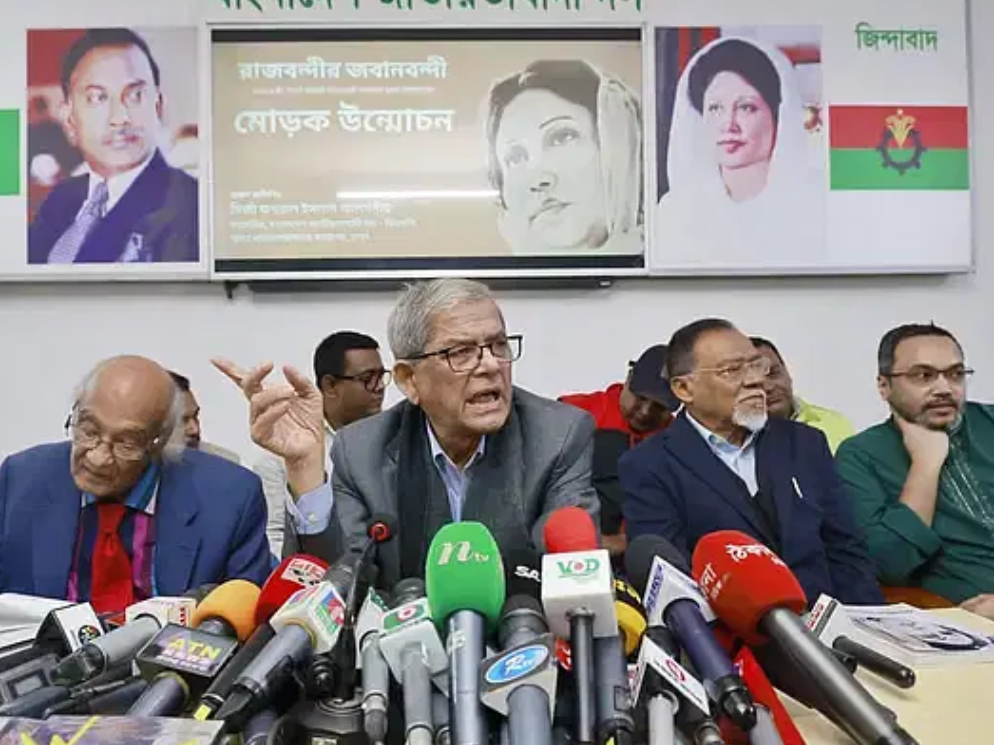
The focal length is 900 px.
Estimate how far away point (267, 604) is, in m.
1.173
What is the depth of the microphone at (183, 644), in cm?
110.2
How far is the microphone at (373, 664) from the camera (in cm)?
98.2
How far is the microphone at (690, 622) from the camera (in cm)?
112.2
